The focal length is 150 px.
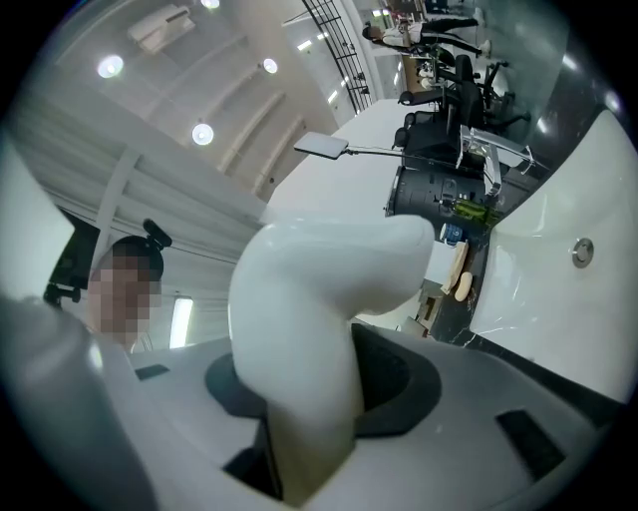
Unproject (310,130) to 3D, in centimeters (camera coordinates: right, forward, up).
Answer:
(-38.5, 516.1, 492.9)

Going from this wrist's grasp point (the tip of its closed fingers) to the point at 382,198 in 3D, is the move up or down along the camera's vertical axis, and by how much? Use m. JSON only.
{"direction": "up", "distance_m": 0.627}

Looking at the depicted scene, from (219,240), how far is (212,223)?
239 mm

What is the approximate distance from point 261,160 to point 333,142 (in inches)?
181.62

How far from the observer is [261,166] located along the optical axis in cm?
465.8

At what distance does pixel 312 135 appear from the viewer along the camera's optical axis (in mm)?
1165

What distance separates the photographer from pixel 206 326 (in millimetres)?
1738

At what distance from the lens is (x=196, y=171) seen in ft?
3.59

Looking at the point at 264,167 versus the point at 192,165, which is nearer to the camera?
the point at 192,165

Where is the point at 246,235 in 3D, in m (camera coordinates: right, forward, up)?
(-1.044, 2.013, 0.229)

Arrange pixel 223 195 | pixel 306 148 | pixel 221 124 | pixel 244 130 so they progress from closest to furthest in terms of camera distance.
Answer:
pixel 306 148
pixel 223 195
pixel 221 124
pixel 244 130

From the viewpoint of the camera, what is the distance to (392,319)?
376.3 cm

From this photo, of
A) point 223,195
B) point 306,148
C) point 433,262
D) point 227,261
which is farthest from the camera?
point 227,261

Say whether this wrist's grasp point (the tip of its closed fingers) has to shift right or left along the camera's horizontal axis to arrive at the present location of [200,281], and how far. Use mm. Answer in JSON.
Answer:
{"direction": "left", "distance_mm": 1478}

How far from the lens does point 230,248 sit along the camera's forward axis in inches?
72.86

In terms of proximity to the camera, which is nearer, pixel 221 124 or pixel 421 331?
pixel 421 331

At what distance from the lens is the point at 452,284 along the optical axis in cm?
46.9

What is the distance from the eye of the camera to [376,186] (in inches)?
63.23

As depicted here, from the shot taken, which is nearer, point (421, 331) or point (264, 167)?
point (421, 331)

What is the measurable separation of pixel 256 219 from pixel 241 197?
355 millimetres

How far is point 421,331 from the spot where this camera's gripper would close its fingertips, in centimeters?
141.4

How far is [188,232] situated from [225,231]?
1.507ft

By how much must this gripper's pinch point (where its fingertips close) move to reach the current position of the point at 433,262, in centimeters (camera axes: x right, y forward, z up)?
(82.1, 82.5, -3.3)

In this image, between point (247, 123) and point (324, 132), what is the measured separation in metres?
3.06

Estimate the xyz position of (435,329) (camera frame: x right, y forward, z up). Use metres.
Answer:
(0.478, 0.491, -0.327)

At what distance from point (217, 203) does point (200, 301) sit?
1.28m

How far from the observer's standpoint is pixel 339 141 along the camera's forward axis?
1122 mm
